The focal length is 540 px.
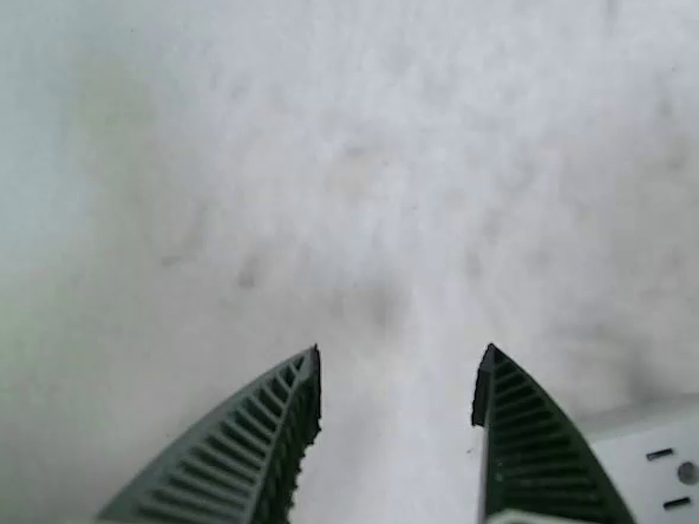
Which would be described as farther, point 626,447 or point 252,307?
point 252,307

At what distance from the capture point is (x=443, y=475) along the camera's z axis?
0.144m

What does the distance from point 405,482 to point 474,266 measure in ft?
0.200

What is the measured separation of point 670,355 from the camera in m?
0.141

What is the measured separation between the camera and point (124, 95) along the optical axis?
15.7 cm

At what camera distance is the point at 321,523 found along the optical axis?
5.76 inches

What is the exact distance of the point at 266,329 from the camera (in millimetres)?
150

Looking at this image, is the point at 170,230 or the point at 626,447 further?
the point at 170,230

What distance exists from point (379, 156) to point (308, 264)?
3.6 cm

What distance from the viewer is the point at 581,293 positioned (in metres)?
0.143

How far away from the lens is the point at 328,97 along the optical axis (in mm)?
151

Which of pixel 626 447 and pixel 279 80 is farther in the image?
pixel 279 80

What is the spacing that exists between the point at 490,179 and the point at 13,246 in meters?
0.139

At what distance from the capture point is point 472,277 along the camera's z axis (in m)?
0.146

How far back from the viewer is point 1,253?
0.520ft

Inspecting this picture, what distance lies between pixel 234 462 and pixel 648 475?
91 mm

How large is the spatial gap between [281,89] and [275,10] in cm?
2.3

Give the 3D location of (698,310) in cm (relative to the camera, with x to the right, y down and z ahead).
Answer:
(9.0, 1.3, 14.1)

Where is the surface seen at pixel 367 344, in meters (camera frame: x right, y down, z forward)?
(0.005, 0.023, 0.147)

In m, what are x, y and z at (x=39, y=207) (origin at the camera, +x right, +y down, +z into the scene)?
(-0.092, -0.016, 0.158)
